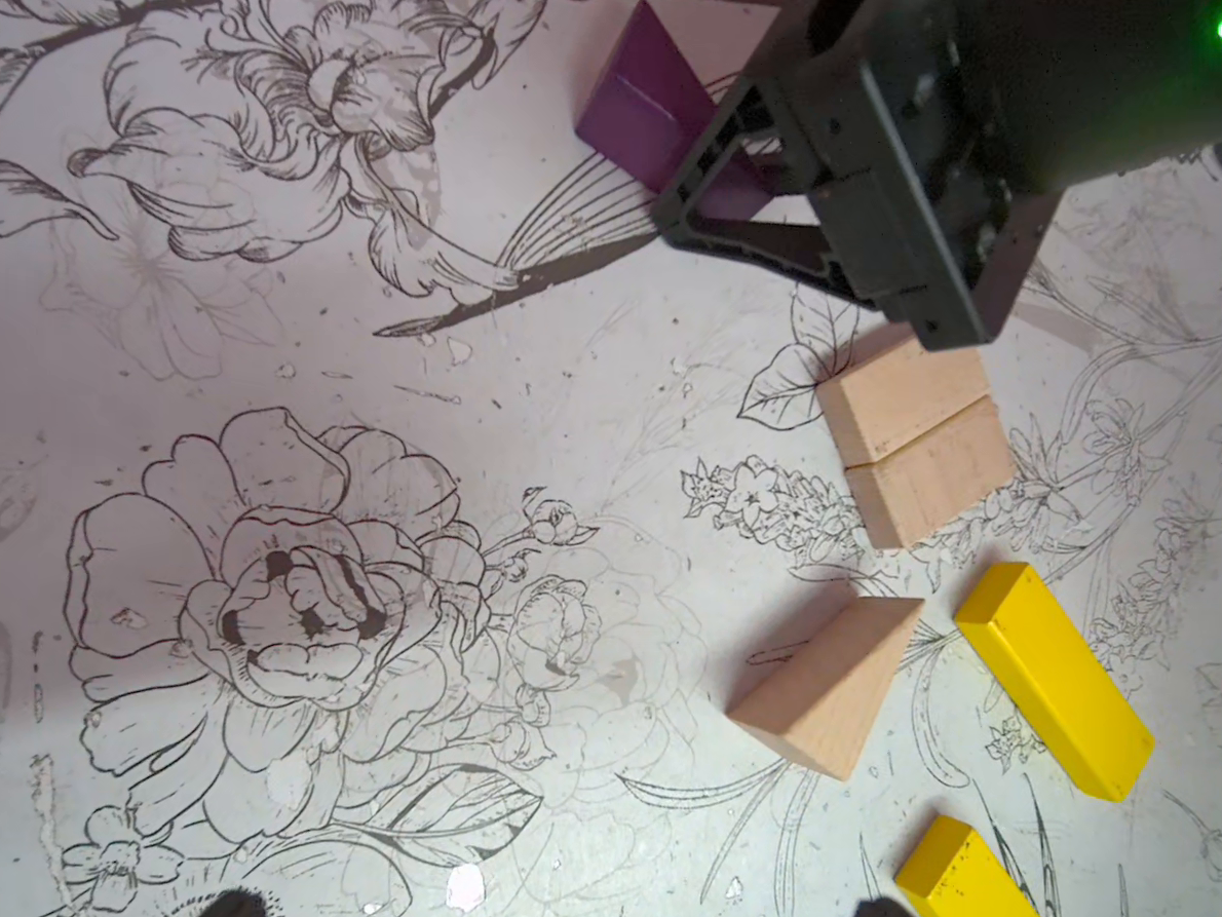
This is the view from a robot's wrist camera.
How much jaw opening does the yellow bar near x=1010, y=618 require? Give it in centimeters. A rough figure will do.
3 centimeters.
